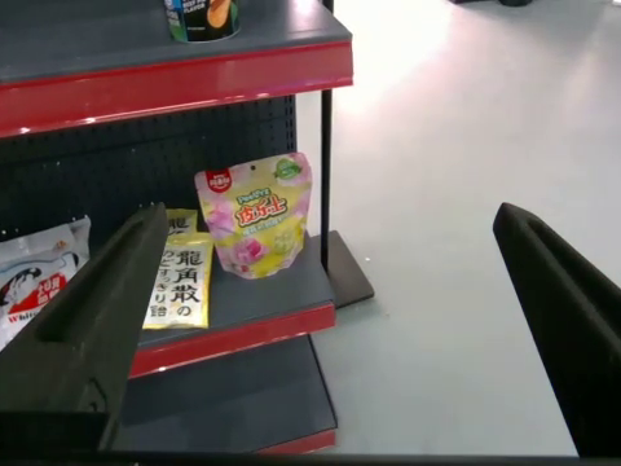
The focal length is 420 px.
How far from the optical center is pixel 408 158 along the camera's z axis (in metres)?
1.87

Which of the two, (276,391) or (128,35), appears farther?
(276,391)

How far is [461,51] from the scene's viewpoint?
8.482 feet

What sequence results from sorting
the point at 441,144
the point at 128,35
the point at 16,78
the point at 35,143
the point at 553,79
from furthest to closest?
the point at 553,79, the point at 441,144, the point at 35,143, the point at 128,35, the point at 16,78

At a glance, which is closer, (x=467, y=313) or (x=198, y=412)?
(x=198, y=412)

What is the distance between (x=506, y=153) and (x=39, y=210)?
1.83 metres

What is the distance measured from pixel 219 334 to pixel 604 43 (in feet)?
10.58

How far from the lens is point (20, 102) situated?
0.33 metres

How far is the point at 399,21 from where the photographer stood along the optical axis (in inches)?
110.60

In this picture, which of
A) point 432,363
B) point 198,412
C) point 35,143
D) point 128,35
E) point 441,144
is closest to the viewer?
point 128,35

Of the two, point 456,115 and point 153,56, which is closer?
point 153,56

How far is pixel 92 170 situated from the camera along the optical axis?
74.5cm

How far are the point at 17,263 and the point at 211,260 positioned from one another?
310 millimetres

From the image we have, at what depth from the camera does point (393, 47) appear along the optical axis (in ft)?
8.39

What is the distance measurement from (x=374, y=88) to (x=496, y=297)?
1.29 meters

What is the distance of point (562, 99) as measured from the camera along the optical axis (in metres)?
2.27

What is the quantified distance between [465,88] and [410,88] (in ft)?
0.96

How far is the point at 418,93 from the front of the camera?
221.8cm

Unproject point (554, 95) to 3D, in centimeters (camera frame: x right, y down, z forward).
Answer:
(128.7, -72.6, 228.5)

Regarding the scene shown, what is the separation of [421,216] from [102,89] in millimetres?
1427

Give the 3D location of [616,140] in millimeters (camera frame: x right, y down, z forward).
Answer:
(1449, -437, 2060)

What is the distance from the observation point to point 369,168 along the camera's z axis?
1.81 metres

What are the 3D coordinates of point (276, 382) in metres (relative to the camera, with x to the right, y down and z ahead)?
(-0.083, 0.370, 1.050)
